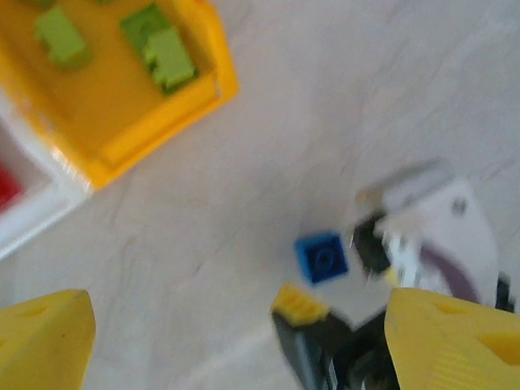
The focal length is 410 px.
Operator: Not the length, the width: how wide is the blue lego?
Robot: 3.5 cm.
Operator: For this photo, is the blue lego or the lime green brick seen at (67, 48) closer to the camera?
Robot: The lime green brick.
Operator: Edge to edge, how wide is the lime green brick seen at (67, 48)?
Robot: 2.4 cm.
